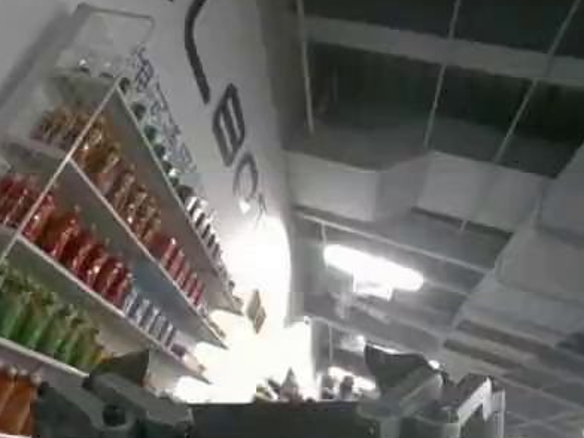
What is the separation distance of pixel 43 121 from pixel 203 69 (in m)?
1.364

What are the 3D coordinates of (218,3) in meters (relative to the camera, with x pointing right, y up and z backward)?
(-0.445, 1.276, -2.955)

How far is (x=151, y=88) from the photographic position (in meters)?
2.499

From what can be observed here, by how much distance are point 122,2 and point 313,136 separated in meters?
2.940

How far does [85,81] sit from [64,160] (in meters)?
0.339

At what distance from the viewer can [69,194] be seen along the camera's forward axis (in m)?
1.845

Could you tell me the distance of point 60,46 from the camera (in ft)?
5.816

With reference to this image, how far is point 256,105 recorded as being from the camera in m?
3.973

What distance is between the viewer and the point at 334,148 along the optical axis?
479.8 centimetres

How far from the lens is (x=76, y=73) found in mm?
1763

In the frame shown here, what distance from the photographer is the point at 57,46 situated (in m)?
1.770

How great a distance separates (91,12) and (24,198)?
0.761 m

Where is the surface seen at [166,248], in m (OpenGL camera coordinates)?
(-0.681, -0.157, -2.600)

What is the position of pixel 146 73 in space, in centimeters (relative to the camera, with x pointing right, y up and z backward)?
(-73.0, 72.5, -243.6)

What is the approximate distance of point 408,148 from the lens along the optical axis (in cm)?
462.9

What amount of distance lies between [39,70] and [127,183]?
545 mm

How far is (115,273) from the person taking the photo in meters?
2.165

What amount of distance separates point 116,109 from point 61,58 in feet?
0.950
